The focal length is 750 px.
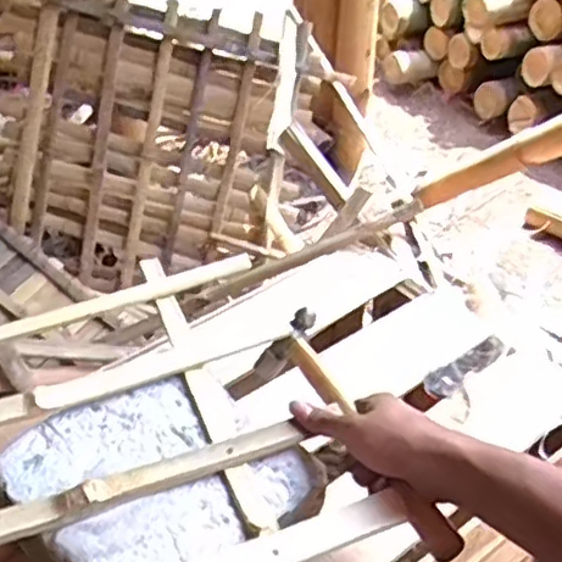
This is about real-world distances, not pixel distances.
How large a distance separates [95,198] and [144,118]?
16.2 centimetres

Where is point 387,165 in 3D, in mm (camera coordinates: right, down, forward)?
(236, -258, 1700)

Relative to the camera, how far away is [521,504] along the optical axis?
0.477 m

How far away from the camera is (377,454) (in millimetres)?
549

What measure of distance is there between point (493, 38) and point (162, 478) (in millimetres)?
1543

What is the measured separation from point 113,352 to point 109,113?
419 millimetres

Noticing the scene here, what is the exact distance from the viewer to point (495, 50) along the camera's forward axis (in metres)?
1.817

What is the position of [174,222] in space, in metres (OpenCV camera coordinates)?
(-0.184, -0.101, 1.309)

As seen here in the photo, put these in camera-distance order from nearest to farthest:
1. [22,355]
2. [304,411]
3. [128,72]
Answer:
[304,411] → [22,355] → [128,72]

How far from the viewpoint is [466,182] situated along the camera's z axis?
1.357 m

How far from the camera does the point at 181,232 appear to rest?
1314 mm

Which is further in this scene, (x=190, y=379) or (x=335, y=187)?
(x=335, y=187)

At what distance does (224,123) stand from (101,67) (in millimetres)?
220

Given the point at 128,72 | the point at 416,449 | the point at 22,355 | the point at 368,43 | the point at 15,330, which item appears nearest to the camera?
the point at 416,449

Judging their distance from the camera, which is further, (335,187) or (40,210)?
(40,210)

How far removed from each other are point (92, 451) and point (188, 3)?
7.637ft

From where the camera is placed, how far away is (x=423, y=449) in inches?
20.52

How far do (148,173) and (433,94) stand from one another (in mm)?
984

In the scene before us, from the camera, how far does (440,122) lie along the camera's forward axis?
1986 millimetres

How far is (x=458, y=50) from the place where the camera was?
6.183 feet

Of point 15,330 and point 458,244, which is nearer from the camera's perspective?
point 15,330

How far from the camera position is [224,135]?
1.276 m

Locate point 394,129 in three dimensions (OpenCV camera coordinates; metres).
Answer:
(0.300, -0.401, 2.025)
